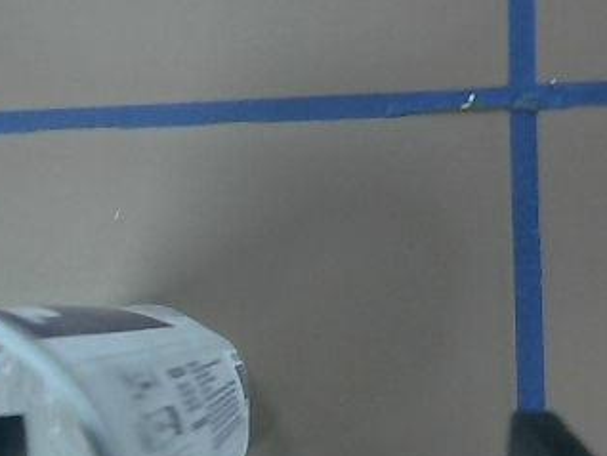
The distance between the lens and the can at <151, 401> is 0.202 m.
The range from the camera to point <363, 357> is 0.351 m.
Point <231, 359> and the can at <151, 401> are 0.133 m apart.
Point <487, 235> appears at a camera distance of 0.359 m.
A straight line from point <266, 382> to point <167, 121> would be 0.114 m long.
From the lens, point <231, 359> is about 0.335 m away.
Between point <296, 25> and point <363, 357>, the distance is 0.137 m.
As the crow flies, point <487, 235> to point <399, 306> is 0.044 m.
